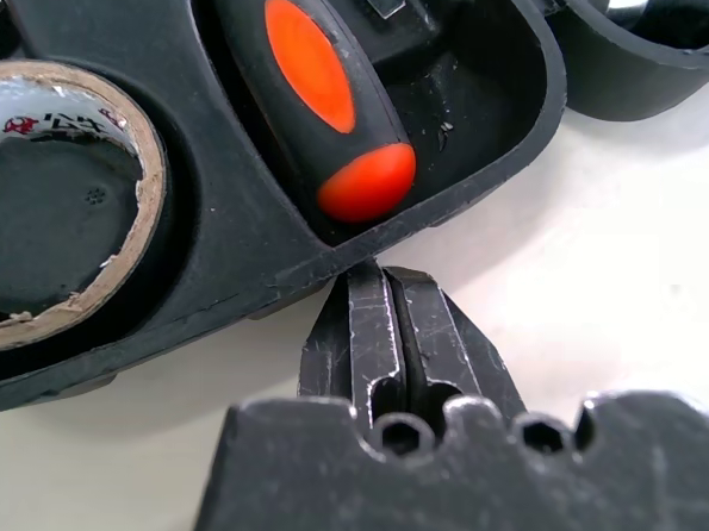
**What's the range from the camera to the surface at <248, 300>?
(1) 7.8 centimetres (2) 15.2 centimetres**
(1)

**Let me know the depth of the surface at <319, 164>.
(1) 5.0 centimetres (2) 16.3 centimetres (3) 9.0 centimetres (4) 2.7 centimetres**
(3)

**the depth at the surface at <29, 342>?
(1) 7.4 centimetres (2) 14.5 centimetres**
(1)

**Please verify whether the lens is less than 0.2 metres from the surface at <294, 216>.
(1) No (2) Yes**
(2)

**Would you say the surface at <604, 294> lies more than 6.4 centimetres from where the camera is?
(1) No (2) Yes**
(2)

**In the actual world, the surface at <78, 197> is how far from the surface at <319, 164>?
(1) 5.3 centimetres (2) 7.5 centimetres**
(1)

